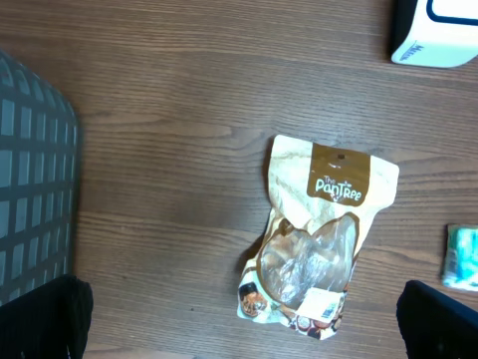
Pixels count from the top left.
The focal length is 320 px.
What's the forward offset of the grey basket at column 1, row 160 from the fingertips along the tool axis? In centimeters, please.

about 13.9 centimeters

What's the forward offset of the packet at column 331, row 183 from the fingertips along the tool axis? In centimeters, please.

about 24.5 centimeters

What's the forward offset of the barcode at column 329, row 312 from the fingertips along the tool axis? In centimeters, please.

about 19.7 centimeters

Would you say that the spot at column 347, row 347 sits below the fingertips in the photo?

yes

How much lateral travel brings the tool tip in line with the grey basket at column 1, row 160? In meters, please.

left 0.169 meters

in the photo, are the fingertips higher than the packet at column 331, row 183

no

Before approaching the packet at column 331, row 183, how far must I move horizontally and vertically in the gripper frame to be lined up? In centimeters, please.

right 9.8 centimeters and down 8.7 centimeters

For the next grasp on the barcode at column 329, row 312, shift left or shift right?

right

